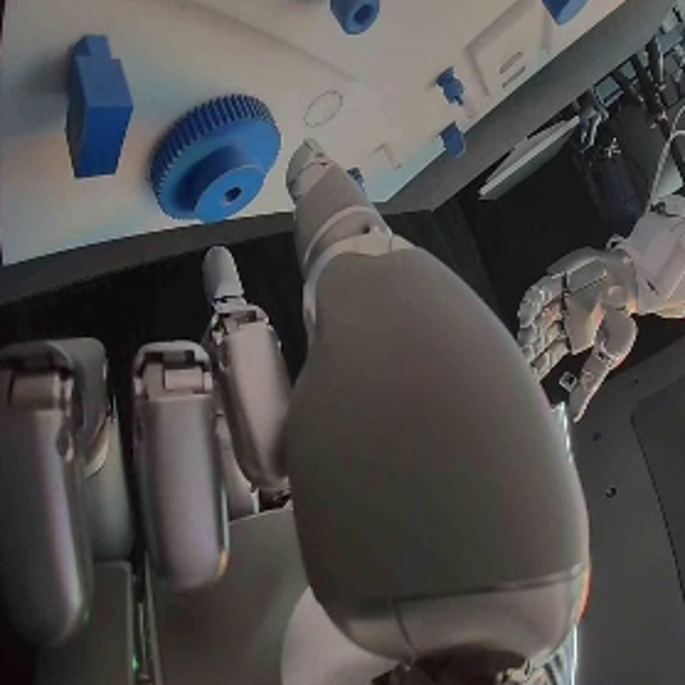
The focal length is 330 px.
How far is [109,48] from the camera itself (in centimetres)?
5.7

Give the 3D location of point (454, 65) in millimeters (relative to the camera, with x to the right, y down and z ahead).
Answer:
(78, -146, 185)

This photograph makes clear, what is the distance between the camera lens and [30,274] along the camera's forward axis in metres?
0.114

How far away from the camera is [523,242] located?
234.9cm

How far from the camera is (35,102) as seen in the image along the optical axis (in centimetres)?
5.8

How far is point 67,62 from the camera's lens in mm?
57

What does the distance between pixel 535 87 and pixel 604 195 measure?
2268 millimetres

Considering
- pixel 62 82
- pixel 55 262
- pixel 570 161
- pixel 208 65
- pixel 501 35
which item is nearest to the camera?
pixel 62 82

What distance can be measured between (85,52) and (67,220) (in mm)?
78

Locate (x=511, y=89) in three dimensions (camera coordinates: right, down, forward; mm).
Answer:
(176, -200, 275)

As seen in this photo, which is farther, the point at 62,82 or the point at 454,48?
the point at 454,48

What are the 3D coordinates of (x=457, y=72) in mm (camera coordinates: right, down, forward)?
(84, -149, 195)

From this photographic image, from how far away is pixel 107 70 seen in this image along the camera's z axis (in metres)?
0.056

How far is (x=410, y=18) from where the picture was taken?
120 millimetres

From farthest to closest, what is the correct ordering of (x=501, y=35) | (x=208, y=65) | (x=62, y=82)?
(x=501, y=35), (x=208, y=65), (x=62, y=82)

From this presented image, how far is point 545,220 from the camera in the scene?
221.4 cm

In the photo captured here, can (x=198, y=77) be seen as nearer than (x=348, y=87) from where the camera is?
Yes

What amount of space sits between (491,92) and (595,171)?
2412 millimetres

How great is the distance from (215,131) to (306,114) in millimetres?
61

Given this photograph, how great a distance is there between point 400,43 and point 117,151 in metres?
0.134

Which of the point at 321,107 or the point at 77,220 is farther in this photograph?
the point at 321,107

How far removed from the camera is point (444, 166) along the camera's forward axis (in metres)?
0.432

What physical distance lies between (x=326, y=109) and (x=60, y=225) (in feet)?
0.458
